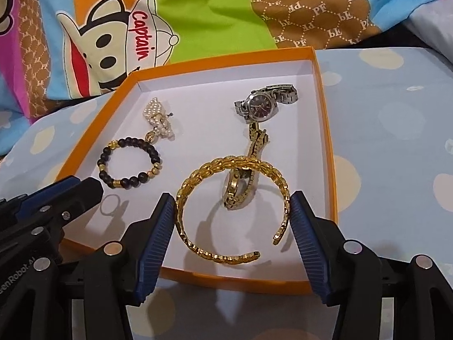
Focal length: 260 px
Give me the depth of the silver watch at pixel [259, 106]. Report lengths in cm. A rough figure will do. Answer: 21 cm.
